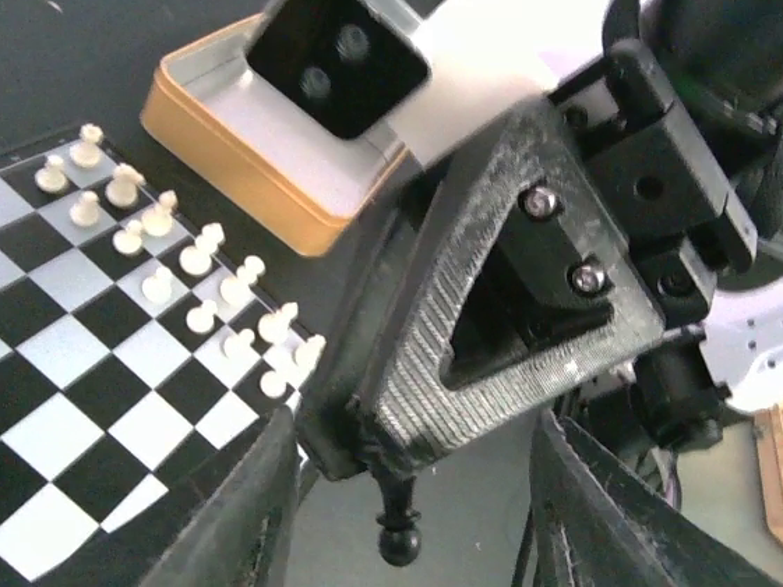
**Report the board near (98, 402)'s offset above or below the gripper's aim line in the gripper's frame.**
12.3 cm down

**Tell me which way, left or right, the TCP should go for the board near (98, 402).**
Left

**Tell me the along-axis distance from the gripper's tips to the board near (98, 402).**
Approx. 15.2 cm

